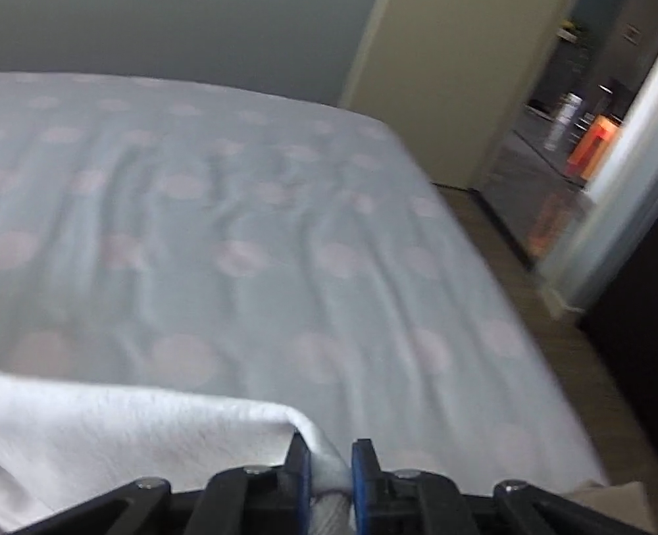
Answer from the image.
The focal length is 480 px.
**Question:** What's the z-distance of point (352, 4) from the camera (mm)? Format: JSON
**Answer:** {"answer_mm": 1788}

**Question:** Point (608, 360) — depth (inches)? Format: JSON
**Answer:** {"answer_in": 59}

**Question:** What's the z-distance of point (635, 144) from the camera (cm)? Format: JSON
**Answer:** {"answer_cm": 139}

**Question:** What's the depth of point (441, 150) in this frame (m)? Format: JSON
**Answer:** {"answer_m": 2.24}

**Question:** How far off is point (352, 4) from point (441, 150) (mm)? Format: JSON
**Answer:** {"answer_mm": 815}

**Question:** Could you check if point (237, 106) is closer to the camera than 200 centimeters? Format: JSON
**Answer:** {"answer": true}

